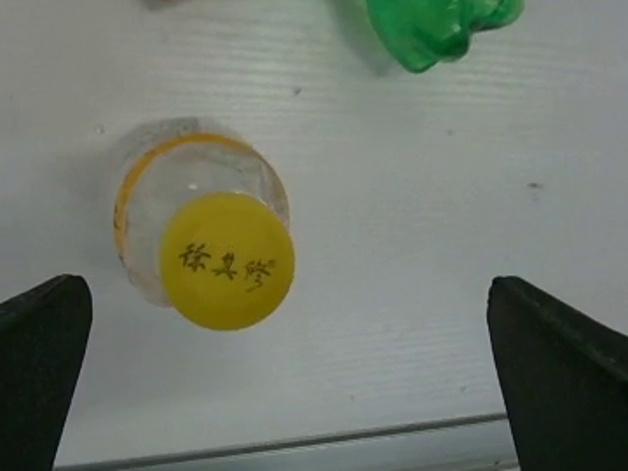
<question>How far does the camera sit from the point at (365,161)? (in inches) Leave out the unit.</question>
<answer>12.3</answer>
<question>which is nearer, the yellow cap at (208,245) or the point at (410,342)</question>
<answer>yellow cap at (208,245)</answer>
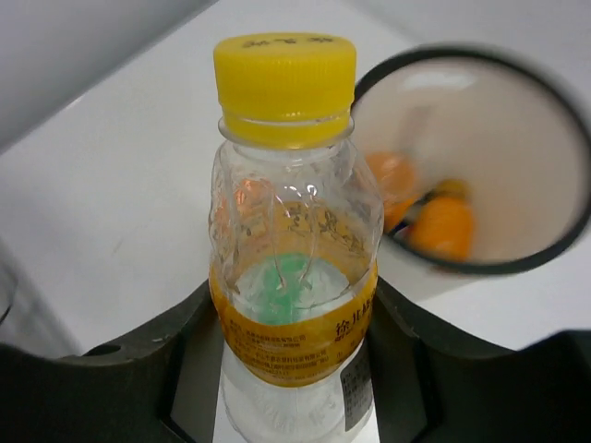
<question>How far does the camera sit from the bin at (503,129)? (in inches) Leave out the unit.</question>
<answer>12.8</answer>
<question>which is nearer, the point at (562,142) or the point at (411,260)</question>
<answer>point at (411,260)</answer>
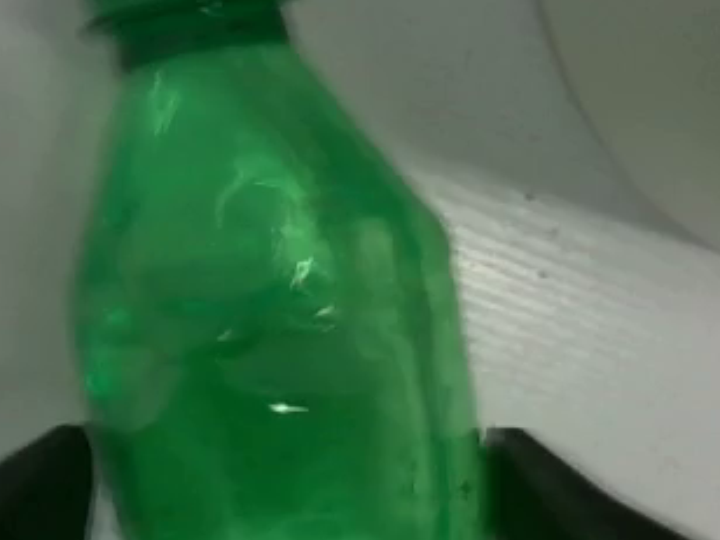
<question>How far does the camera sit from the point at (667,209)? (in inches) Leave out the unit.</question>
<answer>7.5</answer>
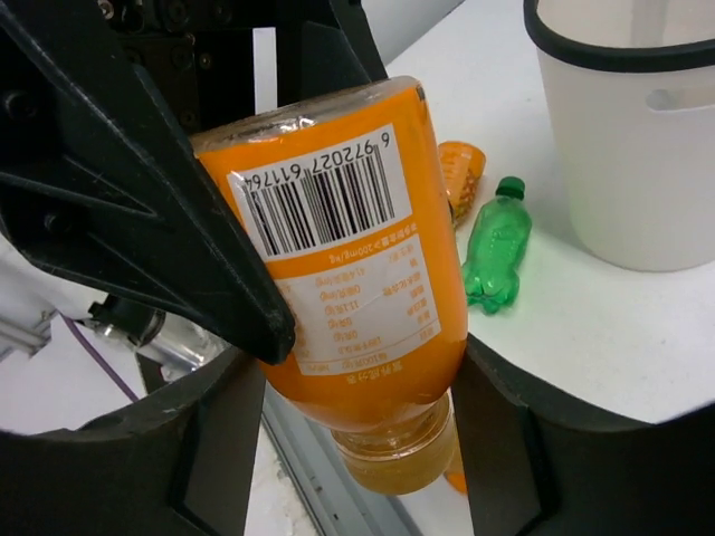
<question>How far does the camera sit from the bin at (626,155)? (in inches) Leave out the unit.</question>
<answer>11.8</answer>
